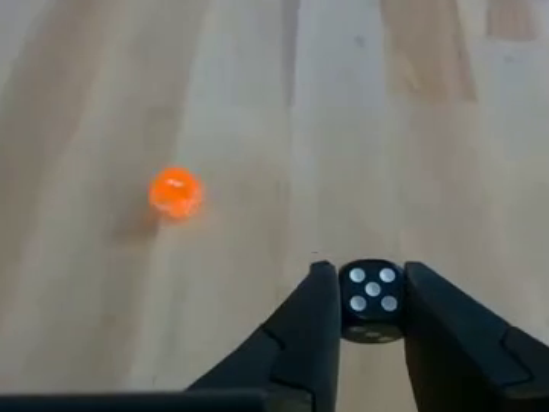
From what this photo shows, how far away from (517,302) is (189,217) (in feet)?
0.412

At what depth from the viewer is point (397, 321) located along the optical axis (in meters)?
0.101

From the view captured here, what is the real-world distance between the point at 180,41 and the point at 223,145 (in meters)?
0.070

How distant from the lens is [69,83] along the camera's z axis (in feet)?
0.766

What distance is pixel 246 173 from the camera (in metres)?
0.205

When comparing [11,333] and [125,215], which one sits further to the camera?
[125,215]

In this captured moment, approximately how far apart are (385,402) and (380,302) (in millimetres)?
69

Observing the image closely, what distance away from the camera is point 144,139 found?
8.47 inches

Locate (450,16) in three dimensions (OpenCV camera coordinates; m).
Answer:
(0.096, -0.104, 0.262)

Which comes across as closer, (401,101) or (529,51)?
(401,101)

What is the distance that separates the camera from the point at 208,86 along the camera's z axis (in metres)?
0.232

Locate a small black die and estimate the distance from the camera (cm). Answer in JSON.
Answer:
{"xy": [369, 299], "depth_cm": 10.2}

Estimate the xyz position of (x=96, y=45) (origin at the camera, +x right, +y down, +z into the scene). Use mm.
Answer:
(-84, -77, 248)

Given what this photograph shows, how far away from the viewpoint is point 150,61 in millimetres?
241

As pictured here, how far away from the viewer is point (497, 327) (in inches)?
2.79

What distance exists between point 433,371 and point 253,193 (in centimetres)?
13.0

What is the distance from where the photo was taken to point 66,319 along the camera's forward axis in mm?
173

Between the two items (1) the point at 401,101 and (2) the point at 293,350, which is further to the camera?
(1) the point at 401,101
